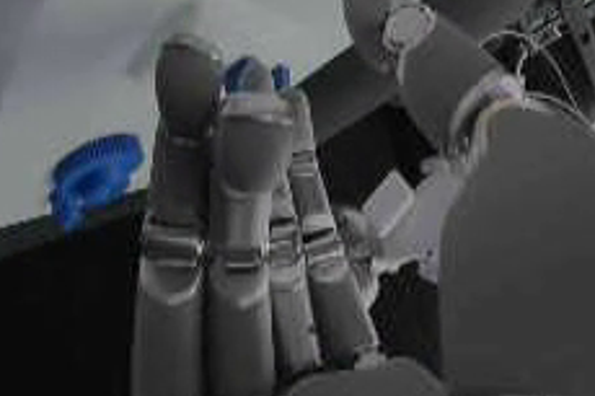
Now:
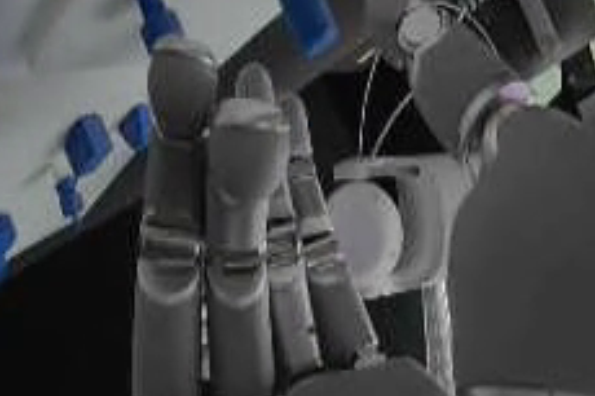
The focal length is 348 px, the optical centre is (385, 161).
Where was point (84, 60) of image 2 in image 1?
[270, 5]
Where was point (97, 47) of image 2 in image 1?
out of view
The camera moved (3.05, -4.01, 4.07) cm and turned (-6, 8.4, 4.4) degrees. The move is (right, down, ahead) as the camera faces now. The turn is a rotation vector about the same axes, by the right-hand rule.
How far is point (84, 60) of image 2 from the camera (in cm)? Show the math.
In image 1: (270, 5)
Lens distortion: too large to triangulate
Depth by eye ≈ 9.8 cm
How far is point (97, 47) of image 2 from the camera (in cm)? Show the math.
In image 1: out of view, so can't triangulate
Depth by eye ≈ 9.9 cm
